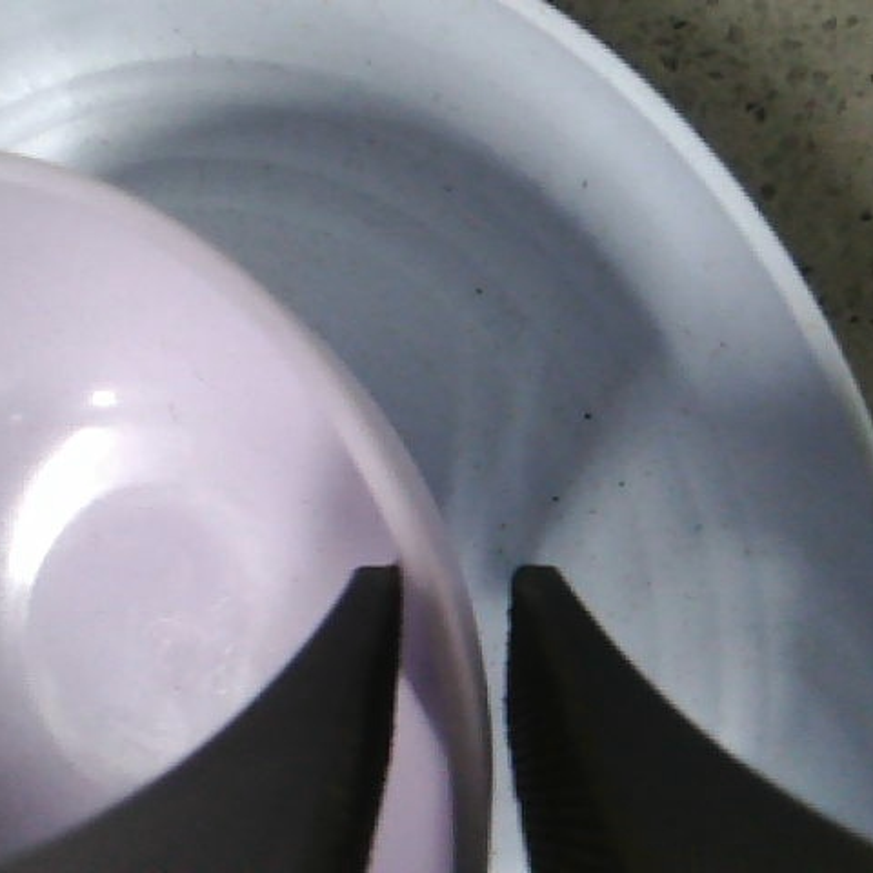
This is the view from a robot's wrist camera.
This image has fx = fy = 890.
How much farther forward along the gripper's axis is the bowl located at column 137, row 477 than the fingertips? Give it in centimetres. 3.2 cm
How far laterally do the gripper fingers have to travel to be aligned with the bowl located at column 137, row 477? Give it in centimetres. 5.2 cm to the left
